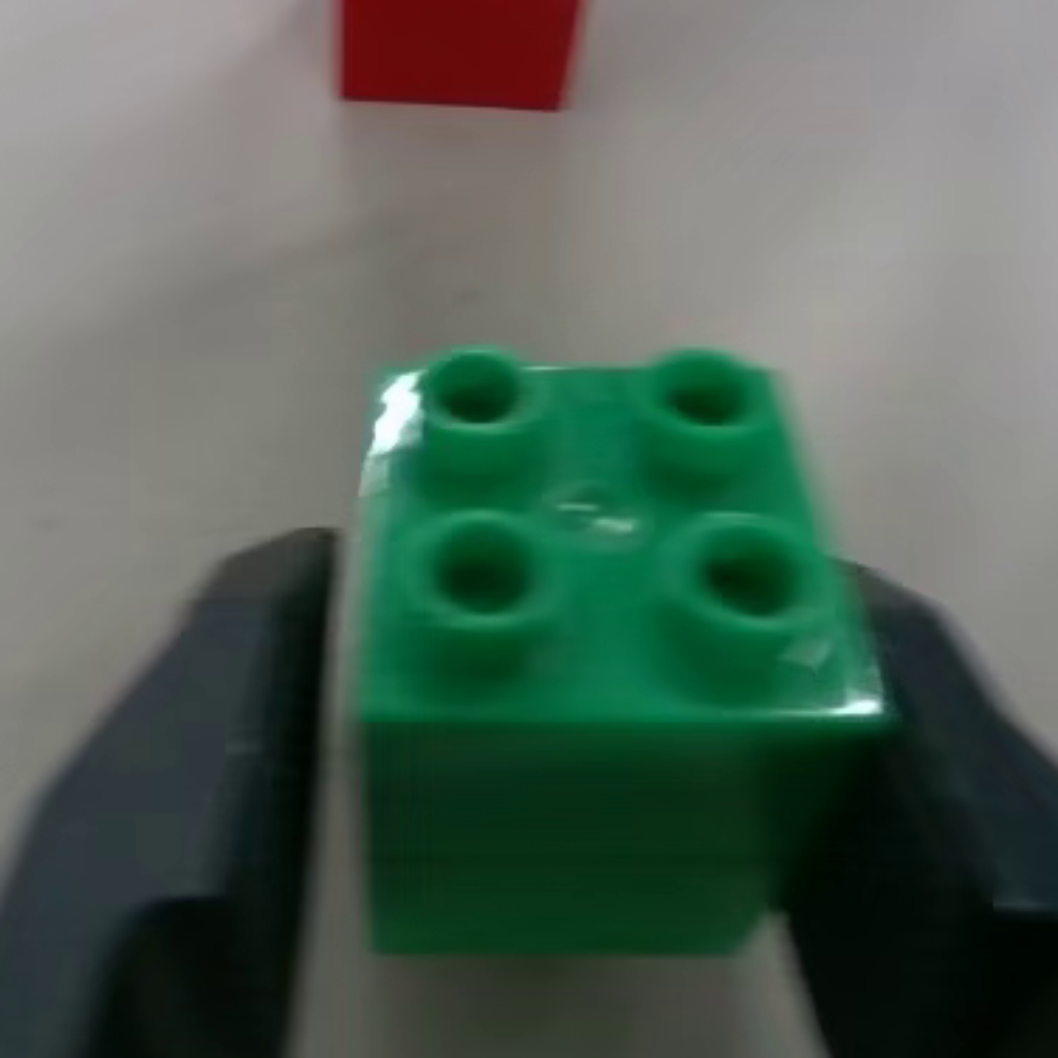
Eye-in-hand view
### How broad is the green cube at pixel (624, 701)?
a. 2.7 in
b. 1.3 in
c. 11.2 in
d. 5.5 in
b

